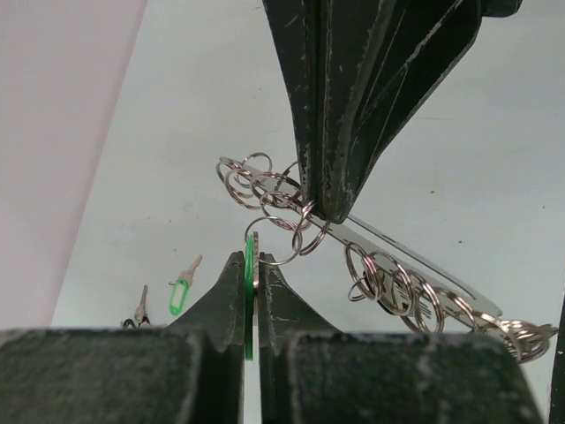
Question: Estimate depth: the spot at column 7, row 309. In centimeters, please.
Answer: 59.9

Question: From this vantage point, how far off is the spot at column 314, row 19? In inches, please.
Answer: 3.8

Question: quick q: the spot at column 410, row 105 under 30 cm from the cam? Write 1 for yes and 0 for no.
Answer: 1

